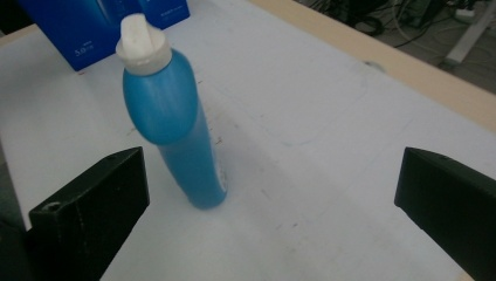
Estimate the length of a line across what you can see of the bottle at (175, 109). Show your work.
Actual size ≈ 4.7 cm
Endpoints: (133, 122), (199, 102)
Apparent size = sqrt((199 - 133)^2 + (122 - 102)^2) = 69 px
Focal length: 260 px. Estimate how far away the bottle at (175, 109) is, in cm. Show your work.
Depth = focal length * actual size / apparent size = 260 * 4.7 / 69 = 17.7 cm
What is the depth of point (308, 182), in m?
0.299
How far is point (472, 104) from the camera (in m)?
0.356
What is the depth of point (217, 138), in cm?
34.6
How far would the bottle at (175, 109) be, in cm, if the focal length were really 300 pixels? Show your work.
Depth = focal length * actual size / apparent size = 300 * 4.7 / 69 = 20.4 cm
